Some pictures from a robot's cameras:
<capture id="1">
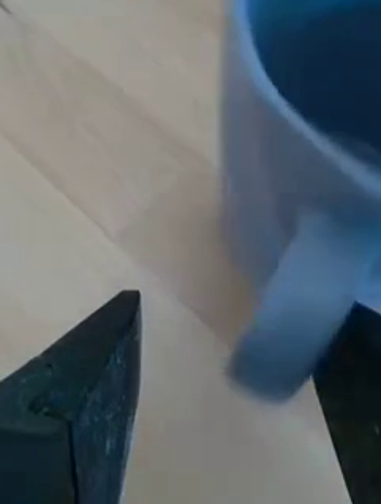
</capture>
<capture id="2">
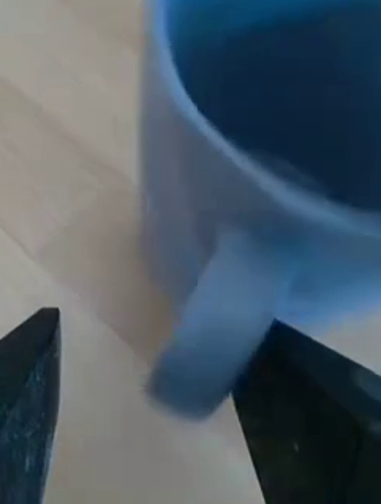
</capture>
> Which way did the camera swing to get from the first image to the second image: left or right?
right
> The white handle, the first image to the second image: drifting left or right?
left
